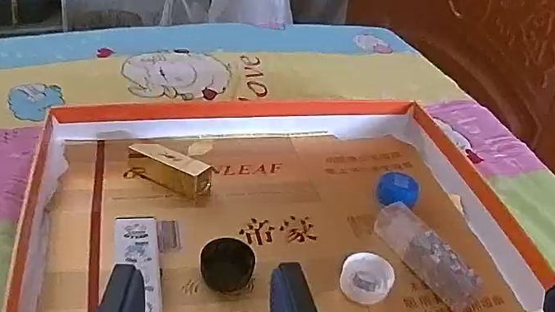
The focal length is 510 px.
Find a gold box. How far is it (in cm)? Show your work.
Position in the image: (170, 168)
Edges: (129, 154), (211, 186)
Apparent size = √((211 - 129)² + (186 - 154)²) = 88 px
Physical size ≈ 6.2 cm
Depth = focal length × physical size / apparent size = 510 × 6.2 / 88 = 35.9 cm
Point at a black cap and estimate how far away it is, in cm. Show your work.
Position in the image: (226, 267)
Edges: (228, 237), (228, 295)
Apparent size = 295 - 237 = 58 px
Physical size ≈ 3.3 cm
Depth = focal length × physical size / apparent size = 510 × 3.3 / 58 = 29.0 cm
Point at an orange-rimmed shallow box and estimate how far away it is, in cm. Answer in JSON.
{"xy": [34, 202], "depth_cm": 29.2}
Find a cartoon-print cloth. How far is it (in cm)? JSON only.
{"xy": [190, 76], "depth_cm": 49.4}
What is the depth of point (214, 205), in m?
0.326
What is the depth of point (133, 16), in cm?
212.0
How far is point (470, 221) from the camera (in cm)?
32.1
